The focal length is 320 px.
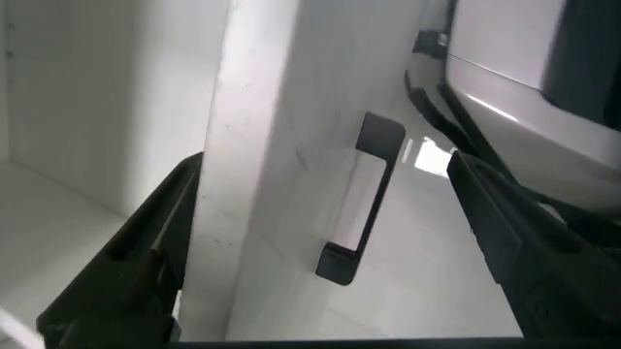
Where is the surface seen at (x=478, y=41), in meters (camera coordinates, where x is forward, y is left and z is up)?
(0.334, -0.181, 0.139)

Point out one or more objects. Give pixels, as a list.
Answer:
- black drawer handle [381, 136]

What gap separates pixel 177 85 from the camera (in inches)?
11.53

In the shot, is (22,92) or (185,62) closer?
(185,62)

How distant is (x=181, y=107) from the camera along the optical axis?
297mm

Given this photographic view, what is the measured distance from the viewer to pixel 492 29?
33.1 cm

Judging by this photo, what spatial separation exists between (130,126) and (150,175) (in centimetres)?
5.3

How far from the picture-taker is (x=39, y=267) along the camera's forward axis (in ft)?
0.874

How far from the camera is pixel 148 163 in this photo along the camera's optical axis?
32.8cm

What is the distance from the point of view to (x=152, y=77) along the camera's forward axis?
29.9 centimetres

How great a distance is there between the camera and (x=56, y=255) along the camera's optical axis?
28.3 cm

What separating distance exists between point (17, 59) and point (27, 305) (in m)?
0.262

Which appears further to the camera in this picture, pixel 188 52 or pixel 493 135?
pixel 493 135

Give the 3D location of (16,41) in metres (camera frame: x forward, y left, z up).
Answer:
(0.338, 0.296, 0.138)

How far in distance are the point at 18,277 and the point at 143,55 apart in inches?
8.17

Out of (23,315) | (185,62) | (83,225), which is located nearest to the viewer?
(23,315)

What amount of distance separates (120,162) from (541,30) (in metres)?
0.449

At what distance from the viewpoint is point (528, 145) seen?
0.348 meters
